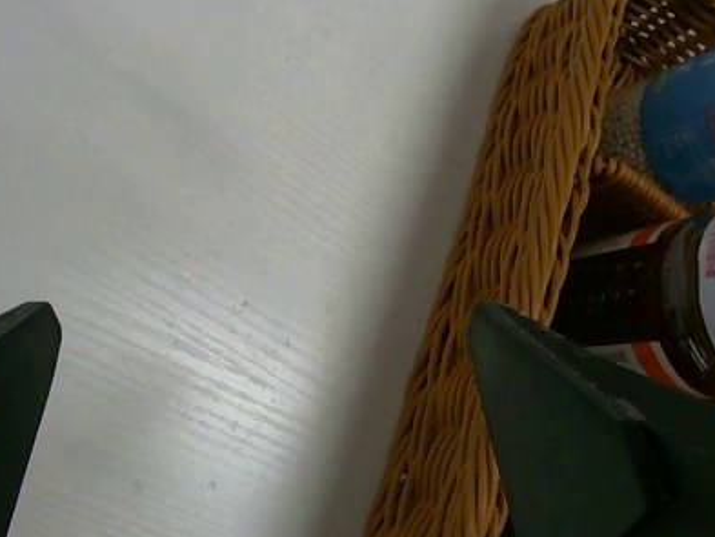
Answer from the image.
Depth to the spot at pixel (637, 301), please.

around 241 mm

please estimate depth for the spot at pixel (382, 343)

around 271 mm

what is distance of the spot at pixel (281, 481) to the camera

around 241 mm

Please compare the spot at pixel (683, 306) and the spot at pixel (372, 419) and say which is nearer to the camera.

the spot at pixel (683, 306)

